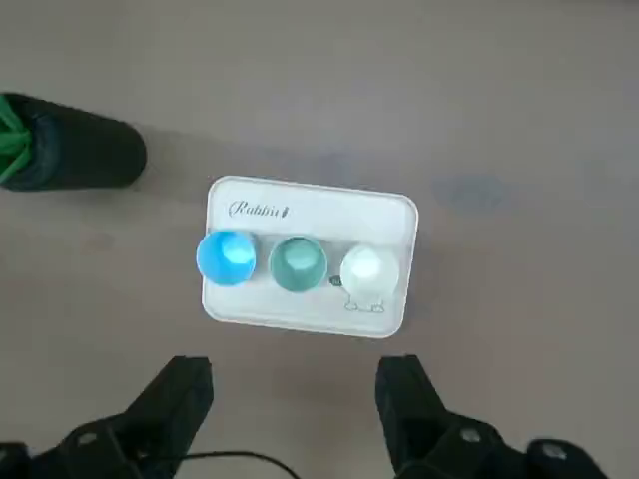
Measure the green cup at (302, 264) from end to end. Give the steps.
Actual size ≈ 8.0 cm
Edge pixels: (269, 264), (326, 264)
Size in pixels = 326 - 269 = 57 px
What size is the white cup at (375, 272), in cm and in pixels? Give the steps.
Actual size ≈ 8.7 cm
Edge pixels: (340, 272), (398, 272)
Size in pixels = 398 - 340 = 58 px
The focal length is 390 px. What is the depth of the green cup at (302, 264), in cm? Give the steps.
Distance = focal length × actual size / size in pixels = 390 × 8.0 / 57 = 54.7 cm
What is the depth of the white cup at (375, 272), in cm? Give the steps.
Distance = focal length × actual size / size in pixels = 390 × 8.7 / 58 = 58.5 cm
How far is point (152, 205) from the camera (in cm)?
56.8
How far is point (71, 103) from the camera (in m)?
0.542
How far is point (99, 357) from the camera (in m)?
0.610
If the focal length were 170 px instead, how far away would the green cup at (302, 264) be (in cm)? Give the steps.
Distance = focal length × actual size / size in pixels = 170 × 8.0 / 57 = 23.9 cm
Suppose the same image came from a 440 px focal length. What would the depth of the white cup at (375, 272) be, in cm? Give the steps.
Distance = focal length × actual size / size in pixels = 440 × 8.7 / 58 = 66.0 cm
